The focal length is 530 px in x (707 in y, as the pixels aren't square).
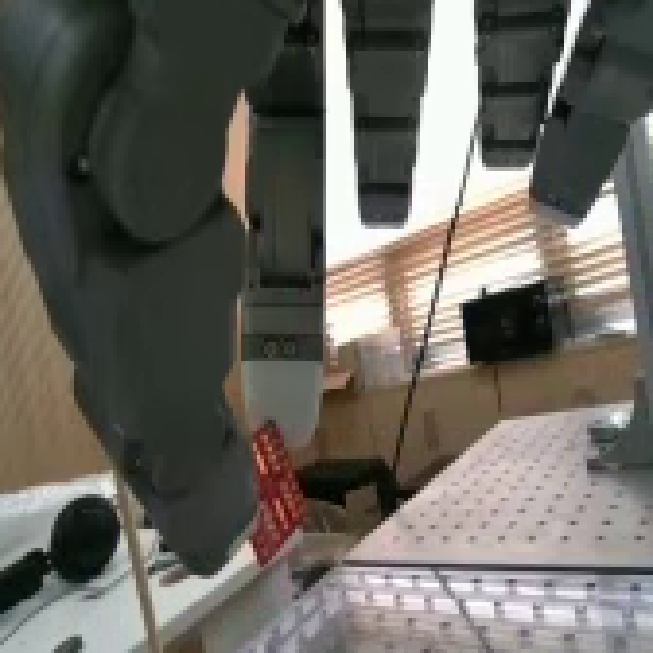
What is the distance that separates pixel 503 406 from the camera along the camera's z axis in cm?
263.8

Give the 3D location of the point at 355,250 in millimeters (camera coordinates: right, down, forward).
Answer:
(187, -357, 3384)

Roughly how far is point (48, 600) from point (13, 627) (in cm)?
7.1

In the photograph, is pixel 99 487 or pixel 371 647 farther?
pixel 99 487

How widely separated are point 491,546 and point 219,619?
0.455 metres

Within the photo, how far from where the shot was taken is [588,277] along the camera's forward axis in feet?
7.991

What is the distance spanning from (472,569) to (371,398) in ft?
9.120

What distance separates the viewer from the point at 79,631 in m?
0.688

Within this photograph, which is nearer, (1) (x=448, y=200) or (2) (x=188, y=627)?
(2) (x=188, y=627)

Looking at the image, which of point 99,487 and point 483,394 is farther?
point 483,394

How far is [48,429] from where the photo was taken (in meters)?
2.433

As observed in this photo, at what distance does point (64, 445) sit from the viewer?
247.5 centimetres

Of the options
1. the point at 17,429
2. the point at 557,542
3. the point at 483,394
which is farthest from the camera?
the point at 483,394

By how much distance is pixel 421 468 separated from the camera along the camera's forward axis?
9.731ft

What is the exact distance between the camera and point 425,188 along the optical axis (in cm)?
301.4

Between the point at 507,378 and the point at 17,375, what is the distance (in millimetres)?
2263

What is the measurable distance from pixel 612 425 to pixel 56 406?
8.106ft

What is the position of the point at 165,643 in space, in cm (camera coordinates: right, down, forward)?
(-19.2, 28.6, 63.0)

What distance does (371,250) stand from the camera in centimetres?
330.5

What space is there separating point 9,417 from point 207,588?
6.623ft

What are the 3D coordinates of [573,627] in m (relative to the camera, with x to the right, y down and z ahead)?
(0.137, 0.126, 0.282)

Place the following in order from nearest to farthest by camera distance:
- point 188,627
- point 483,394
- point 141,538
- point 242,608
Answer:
point 188,627
point 242,608
point 141,538
point 483,394

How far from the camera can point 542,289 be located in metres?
2.427
